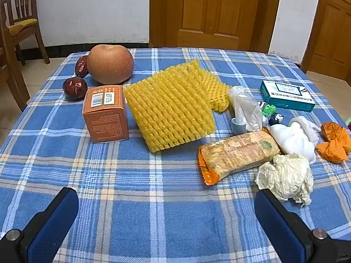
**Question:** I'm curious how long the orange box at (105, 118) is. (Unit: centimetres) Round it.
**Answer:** 7 centimetres

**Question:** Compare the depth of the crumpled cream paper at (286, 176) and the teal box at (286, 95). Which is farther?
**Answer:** the teal box

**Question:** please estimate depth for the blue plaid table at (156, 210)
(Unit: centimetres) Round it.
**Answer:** 18 centimetres

